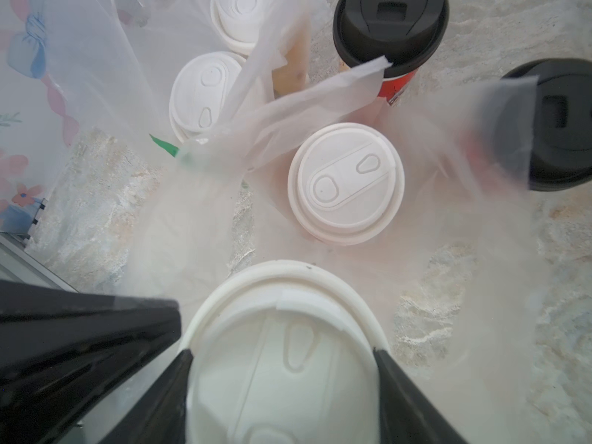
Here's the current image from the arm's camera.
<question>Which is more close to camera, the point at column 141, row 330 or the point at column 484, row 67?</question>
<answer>The point at column 141, row 330</answer>
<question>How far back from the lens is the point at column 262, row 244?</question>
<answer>About 379 millimetres</answer>
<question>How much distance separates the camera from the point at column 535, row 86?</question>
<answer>About 182 millimetres</answer>
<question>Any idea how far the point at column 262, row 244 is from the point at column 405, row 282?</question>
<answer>About 209 millimetres</answer>
